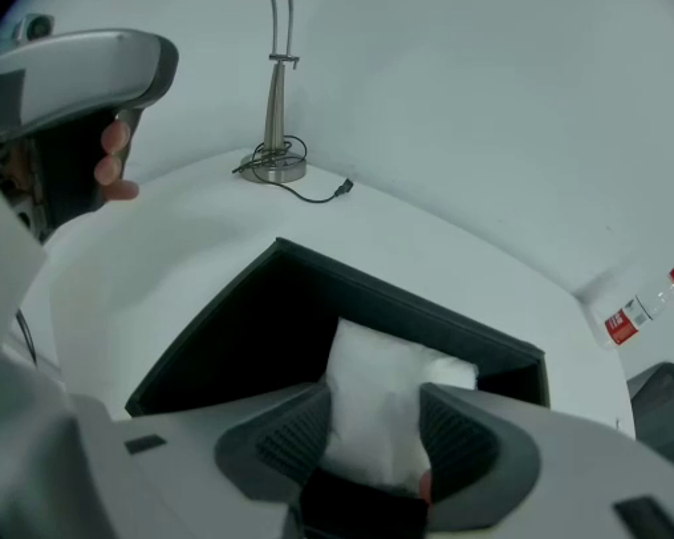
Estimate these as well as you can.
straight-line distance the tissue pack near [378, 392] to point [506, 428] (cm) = 7.3
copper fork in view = No
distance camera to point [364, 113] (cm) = 39.0
